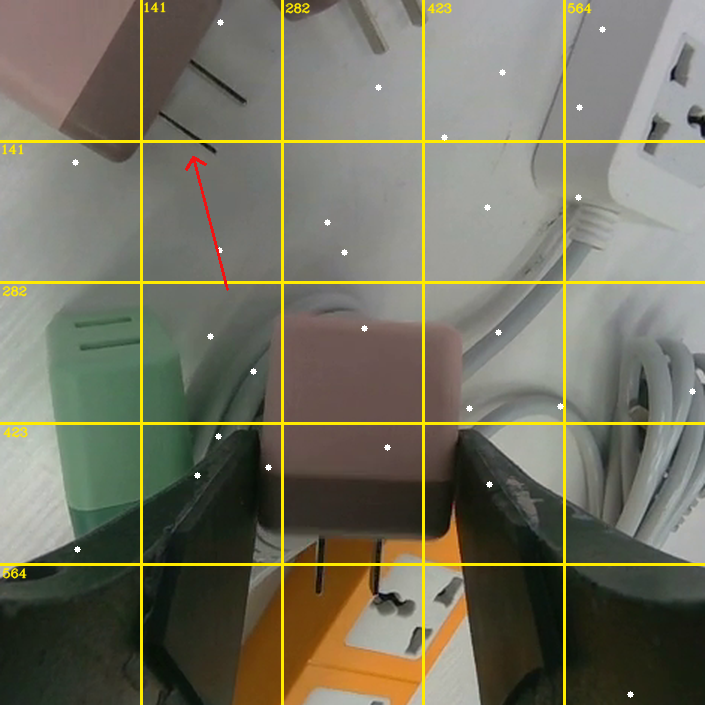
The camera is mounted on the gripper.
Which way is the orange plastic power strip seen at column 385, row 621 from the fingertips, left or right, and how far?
right by 0.8 cm

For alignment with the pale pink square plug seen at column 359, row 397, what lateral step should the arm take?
right by 0.1 cm

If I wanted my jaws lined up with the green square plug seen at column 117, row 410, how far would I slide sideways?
left by 4.8 cm

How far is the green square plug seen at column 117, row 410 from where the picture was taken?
12.9 cm

